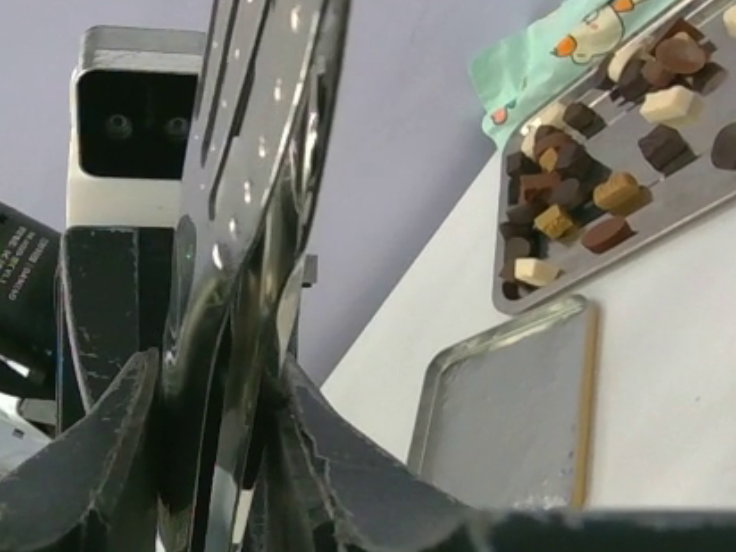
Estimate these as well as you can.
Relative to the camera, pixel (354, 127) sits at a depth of 88 cm.
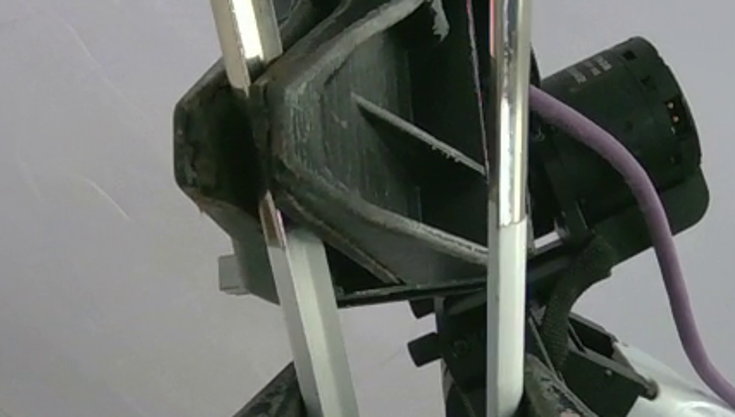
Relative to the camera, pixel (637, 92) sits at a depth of 25 cm.
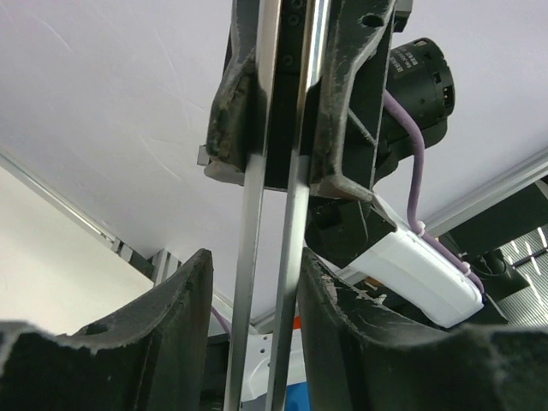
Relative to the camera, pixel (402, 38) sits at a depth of 55 cm.
